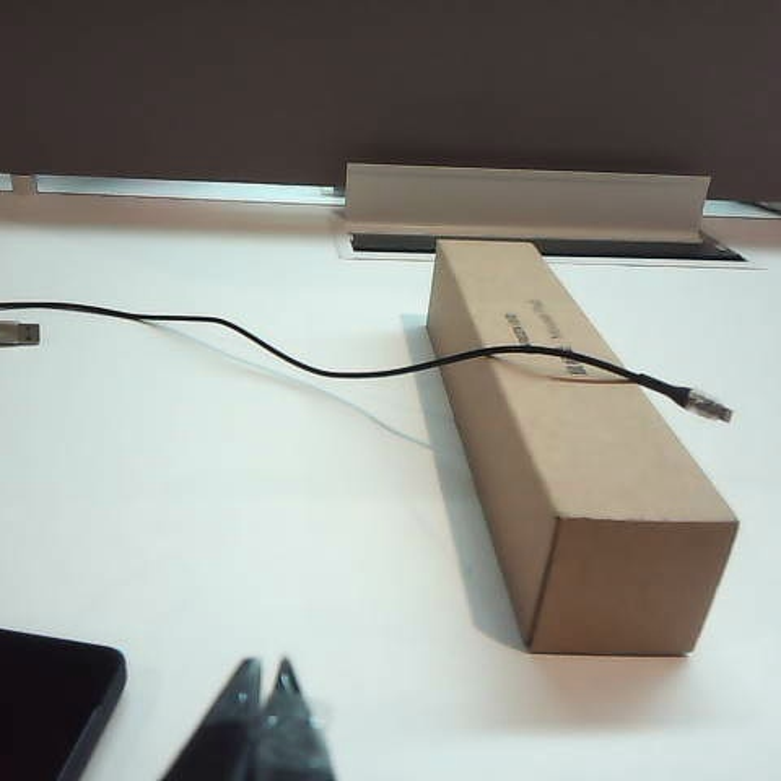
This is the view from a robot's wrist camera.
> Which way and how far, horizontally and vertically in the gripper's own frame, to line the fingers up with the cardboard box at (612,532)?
10.4 centimeters to the right, then 9.1 centimeters down
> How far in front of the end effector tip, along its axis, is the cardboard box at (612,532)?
roughly 14.1 centimeters
